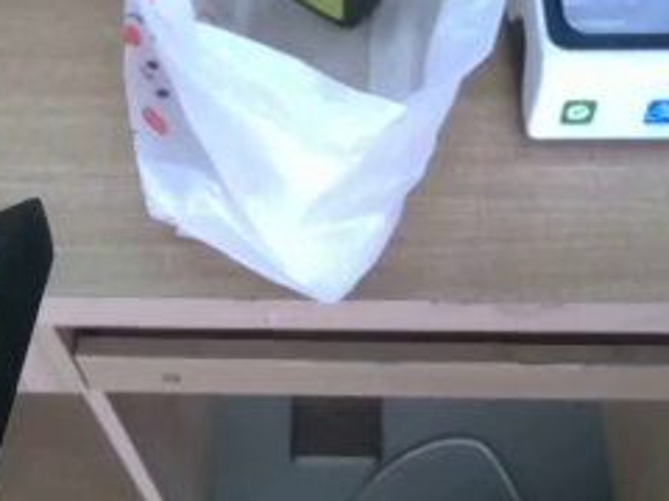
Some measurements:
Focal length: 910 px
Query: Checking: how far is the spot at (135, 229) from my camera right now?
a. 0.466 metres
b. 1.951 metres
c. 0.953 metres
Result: a
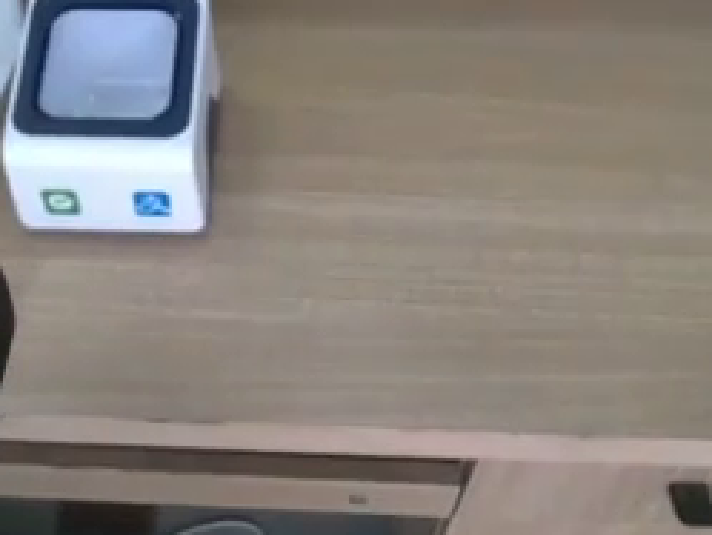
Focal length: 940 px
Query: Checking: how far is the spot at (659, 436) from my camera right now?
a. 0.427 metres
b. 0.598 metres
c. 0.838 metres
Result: a
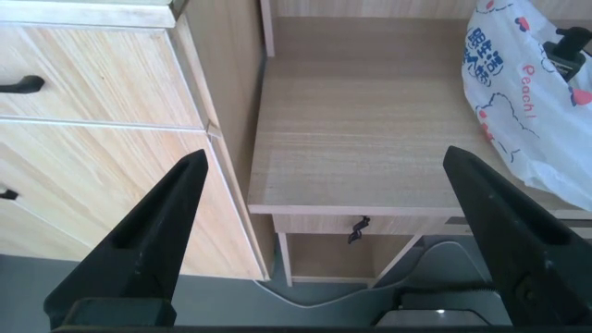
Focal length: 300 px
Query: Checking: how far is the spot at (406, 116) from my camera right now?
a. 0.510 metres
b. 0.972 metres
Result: a
